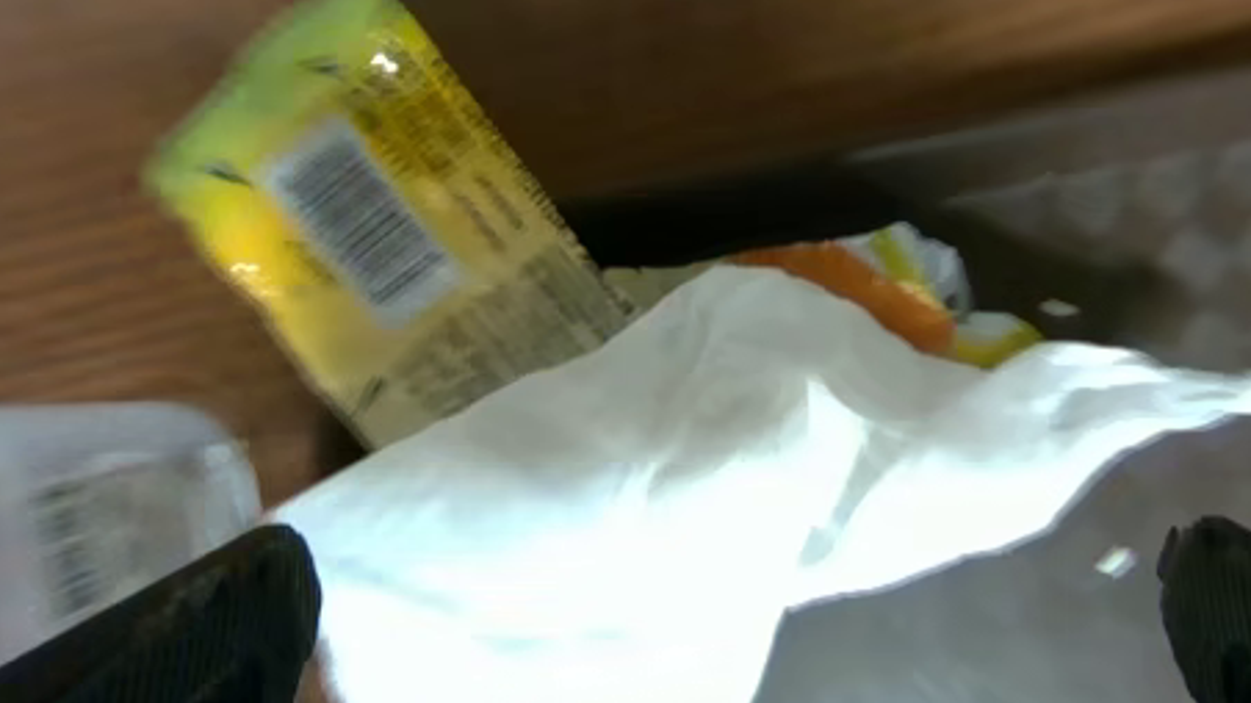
How far into the scene is the packet at (339, 178), counting from the camera?
About 13.3 centimetres.
Would you say the packet at (339, 178) is wider than 3 centimetres?
Yes.
